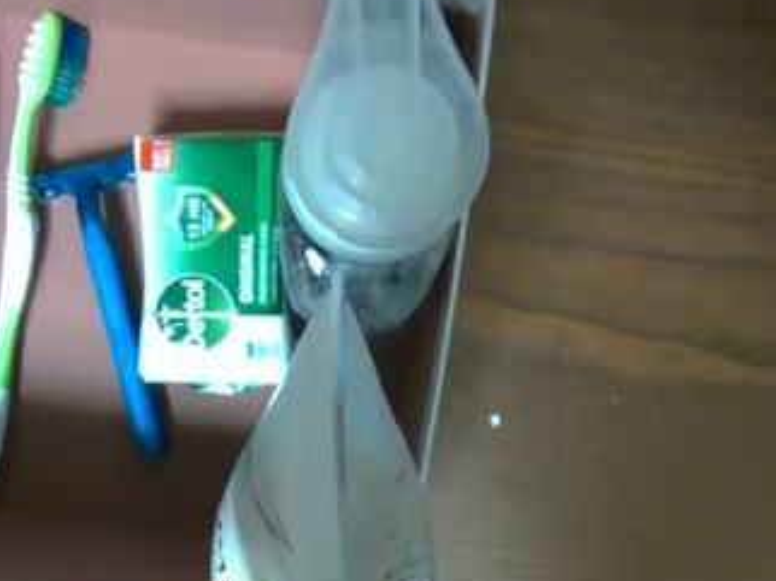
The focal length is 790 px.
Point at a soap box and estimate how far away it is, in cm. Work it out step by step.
Position in the image: (210, 321)
Edges: (210, 136), (216, 382)
Apparent span = √((216 − 210)² + (382 − 136)²) = 246 px
Actual span ≈ 8.5 cm
Depth = focal length × actual span / apparent span = 790 × 8.5 / 246 = 27.3 cm
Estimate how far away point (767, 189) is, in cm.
29.4
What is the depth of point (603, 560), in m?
0.321
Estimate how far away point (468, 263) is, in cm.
30.0
